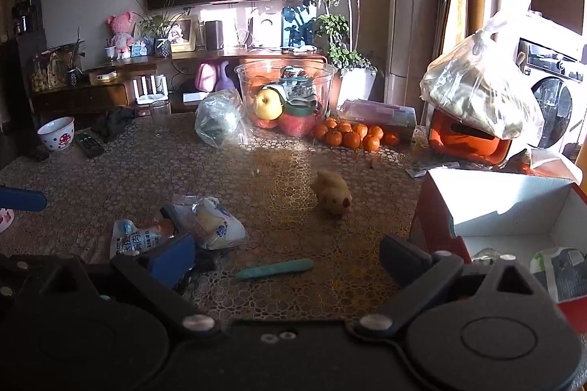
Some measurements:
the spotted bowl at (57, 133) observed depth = 59.8 cm
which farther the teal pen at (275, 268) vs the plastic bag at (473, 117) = The plastic bag
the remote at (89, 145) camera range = 62.6 cm
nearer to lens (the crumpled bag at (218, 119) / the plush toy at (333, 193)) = The plush toy
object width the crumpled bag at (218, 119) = 10.6 cm
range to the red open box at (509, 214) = 35.4 cm
